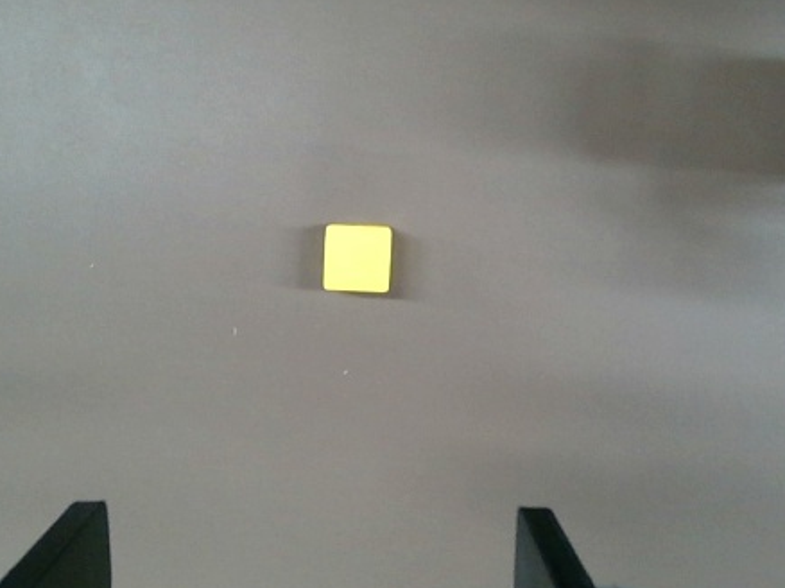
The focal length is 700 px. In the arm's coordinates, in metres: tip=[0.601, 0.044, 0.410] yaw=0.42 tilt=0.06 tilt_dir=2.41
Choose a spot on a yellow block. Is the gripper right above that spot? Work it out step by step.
Yellow block: at (361, 257)
Spot straight below the gripper: (359, 313)
Offset right in the picture ≈ 0.003 m
Offset up in the picture ≈ 0.048 m
Picture right, in the arm's axes = (cos(yaw), sin(yaw)) = (cos(0.42), sin(0.42)) = (0.913, 0.408)
Picture up, in the arm's axes = (-sin(yaw), cos(yaw)) = (-0.408, 0.913)
Move = offset right × picture right + offset up × picture up = 0.003 × (0.913, 0.408) + 0.048 × (-0.408, 0.913) = (-0.017, 0.045) m
New position = tip + move = (0.601, 0.044) + (-0.017, 0.045) = (0.584, 0.089) m
Distance to move = √((-0.017)² + 0.045²) = 0.048 m
Lined up (within 0.02 m)? 0.048 ≥ 0.02, so no
